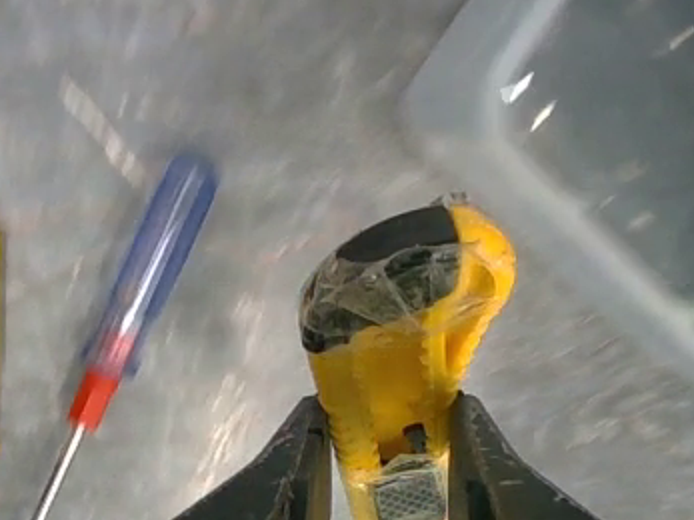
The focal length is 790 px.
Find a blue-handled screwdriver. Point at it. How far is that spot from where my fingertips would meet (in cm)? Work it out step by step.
Where the fingertips would meet: pixel (391, 422), depth ≈ 14.9 cm
Blue-handled screwdriver: pixel (179, 207), depth ≈ 27.5 cm
Ahead = object depth − fingertip depth = 27.5 − 14.9 = 12.6 cm
Right of the fingertips ≈ -7.6 cm
Down from the fingertips ≈ -5.9 cm
Distance = √(ahead² + right² + down²) = √(12.6² + (-7.6)² + (-5.9)²) = 15.9 cm
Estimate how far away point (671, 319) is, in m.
0.26
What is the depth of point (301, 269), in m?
0.31
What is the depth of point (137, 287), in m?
0.27
